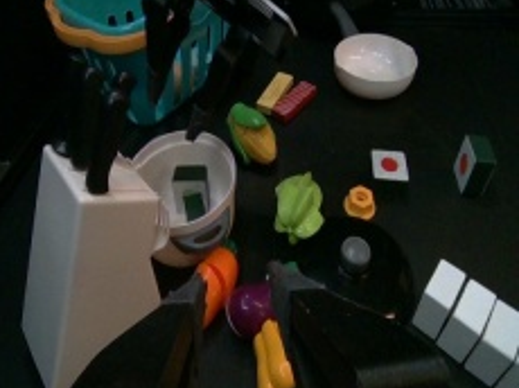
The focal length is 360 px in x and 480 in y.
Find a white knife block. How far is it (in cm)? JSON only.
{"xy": [91, 274], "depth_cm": 29.1}
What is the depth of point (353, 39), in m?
0.619
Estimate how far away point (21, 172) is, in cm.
54.8
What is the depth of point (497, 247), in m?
0.404
